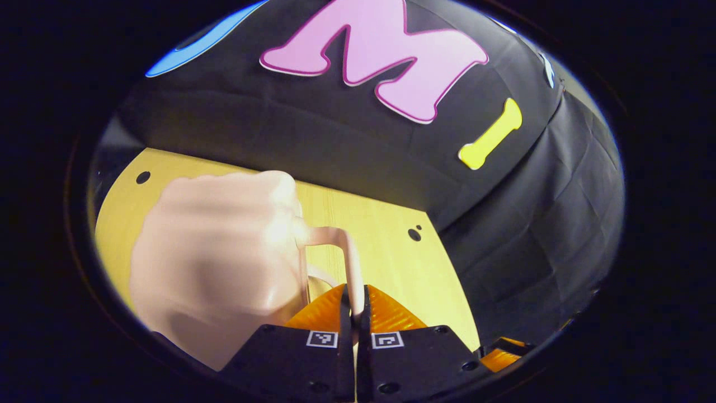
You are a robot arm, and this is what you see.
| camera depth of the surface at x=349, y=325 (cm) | 7 |
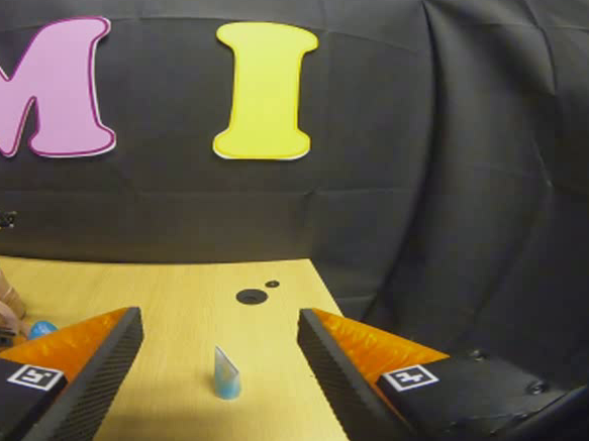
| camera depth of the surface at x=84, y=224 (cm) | 48 |
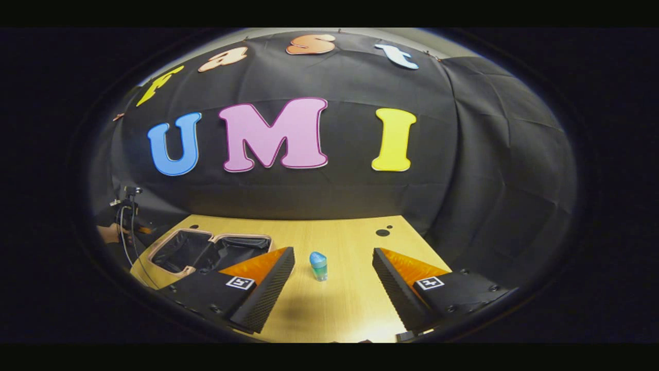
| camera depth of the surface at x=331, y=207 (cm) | 65 |
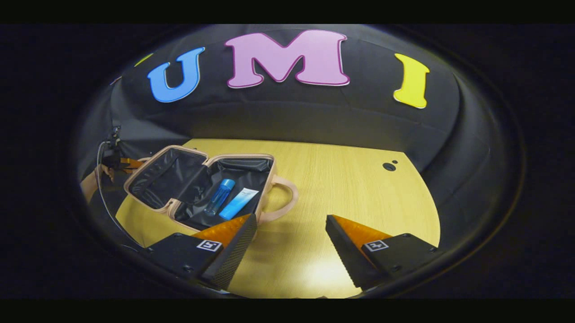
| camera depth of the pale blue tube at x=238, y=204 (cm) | 32 |
